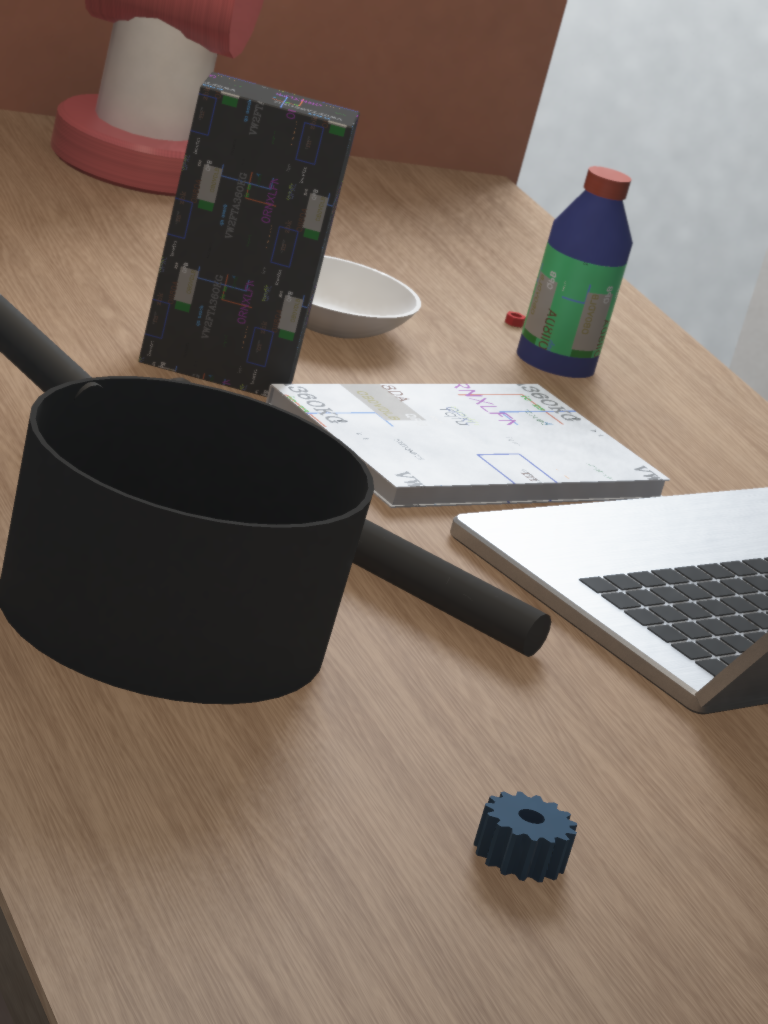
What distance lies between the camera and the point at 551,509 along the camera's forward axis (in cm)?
155.4

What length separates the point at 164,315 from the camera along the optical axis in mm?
1628

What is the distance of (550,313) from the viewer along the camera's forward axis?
1.804 meters

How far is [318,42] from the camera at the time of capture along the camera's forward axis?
2.142 meters

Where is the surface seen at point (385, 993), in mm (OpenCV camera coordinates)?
(1, 193, 1064)

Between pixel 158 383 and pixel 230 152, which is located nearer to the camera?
pixel 158 383

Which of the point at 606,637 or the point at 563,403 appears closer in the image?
the point at 606,637

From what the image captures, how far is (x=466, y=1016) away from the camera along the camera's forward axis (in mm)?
1063

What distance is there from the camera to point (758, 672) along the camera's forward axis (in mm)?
1356

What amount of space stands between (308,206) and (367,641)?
1.129 ft

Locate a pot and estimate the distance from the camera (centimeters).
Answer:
(168,567), 121.8 centimeters

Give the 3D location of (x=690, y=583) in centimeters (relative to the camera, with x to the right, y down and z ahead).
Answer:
(17.3, 4.0, 150.3)

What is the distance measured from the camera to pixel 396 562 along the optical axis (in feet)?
4.635

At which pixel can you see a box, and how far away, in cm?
[247, 234], 160.3 cm

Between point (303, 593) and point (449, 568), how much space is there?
0.556ft

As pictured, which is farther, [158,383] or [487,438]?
[487,438]

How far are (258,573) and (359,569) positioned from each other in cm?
21.4

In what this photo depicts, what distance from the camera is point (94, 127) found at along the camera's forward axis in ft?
6.435

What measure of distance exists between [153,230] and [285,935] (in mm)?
893
